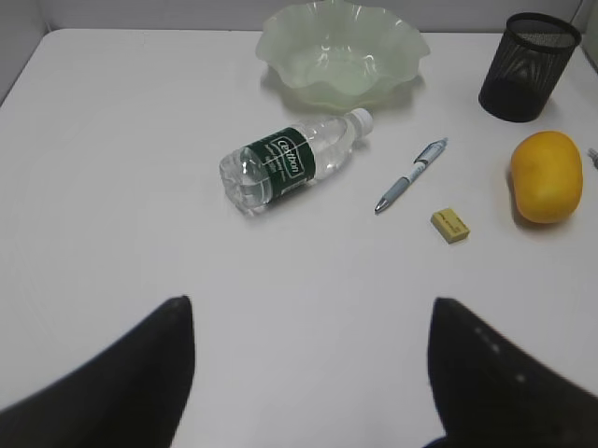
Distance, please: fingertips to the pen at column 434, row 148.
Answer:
43.4 centimetres
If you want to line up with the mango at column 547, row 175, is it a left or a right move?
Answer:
Right
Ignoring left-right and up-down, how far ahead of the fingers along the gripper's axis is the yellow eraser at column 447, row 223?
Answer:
30.8 centimetres
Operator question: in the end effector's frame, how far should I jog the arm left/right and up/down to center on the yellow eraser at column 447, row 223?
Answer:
Right by 13.7 centimetres, then down by 9.7 centimetres
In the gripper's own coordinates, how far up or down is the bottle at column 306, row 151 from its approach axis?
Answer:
Down by 3.3 centimetres
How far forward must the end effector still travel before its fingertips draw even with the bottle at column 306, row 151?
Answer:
33.3 centimetres
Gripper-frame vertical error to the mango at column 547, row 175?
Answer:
Down by 5.3 centimetres
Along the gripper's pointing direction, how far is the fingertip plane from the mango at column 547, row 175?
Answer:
32.2 centimetres
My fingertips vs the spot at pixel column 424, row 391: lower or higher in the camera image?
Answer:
Higher
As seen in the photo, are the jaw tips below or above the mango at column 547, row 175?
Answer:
Below
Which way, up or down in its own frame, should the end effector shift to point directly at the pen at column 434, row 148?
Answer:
Down
